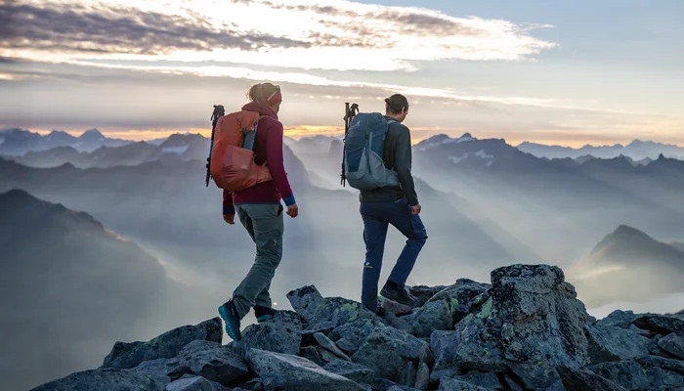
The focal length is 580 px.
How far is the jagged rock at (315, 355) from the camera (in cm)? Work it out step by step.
Opposite edges: (300, 348), (327, 362)
Real span ≈ 41.5 cm
Span in the image = √((327 − 300)² + (362 − 348)²) = 30 px
Depth = focal length × real span ÷ span in the image = 580 × 41.5 ÷ 30 = 802.3 cm
